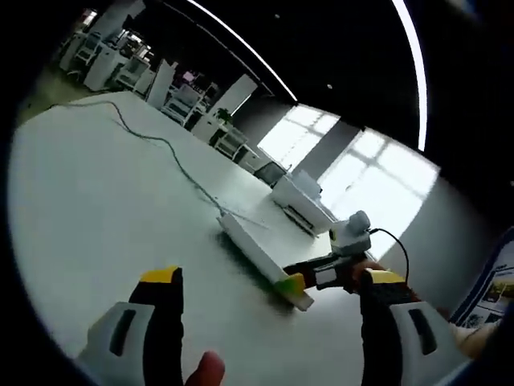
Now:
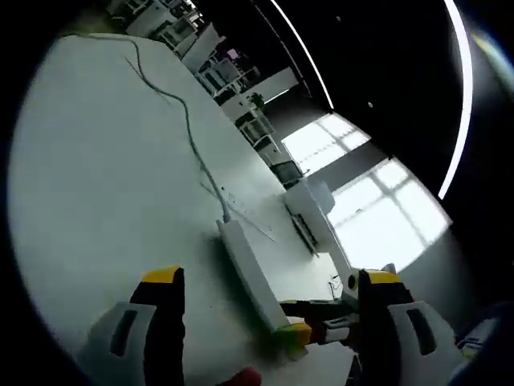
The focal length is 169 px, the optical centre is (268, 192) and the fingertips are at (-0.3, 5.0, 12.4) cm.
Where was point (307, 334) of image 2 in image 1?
[301, 280]
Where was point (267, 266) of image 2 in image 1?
[270, 248]
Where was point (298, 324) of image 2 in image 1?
[293, 275]
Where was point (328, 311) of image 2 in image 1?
[321, 263]
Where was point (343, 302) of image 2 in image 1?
[334, 254]
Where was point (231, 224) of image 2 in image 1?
[231, 218]
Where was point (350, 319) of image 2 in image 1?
[335, 262]
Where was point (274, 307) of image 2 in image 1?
[277, 271]
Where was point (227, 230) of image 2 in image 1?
[229, 223]
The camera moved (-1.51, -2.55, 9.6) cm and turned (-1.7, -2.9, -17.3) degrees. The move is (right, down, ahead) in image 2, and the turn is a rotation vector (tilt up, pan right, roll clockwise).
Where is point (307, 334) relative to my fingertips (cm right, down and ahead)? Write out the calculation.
In image 1: (301, 280)
Lens distortion: too large to triangulate
Depth ≈ 13.9 cm
Right of the camera ≈ 4.4 cm
Down from the camera ≈ 16.4 cm
Offset = (right, down, depth) − fingertips = (4.4, 16.4, 13.9) − (-0.3, 5.0, 12.4) = (4.7, 11.4, 1.5) cm
Is that point where the fingertips would close? no
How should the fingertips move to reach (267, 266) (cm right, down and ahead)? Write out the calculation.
In image 1: (270, 248)
Lens distortion: too large to triangulate
Depth ≈ 33.5 cm
Right of the camera ≈ -0.2 cm
Down from the camera ≈ 15.7 cm
Offset = (right, down, depth) − fingertips = (-0.2, 15.7, 33.5) − (-0.3, 5.0, 12.4) = (0.1, 10.7, 21.1) cm
Is that point where the fingertips would close? no
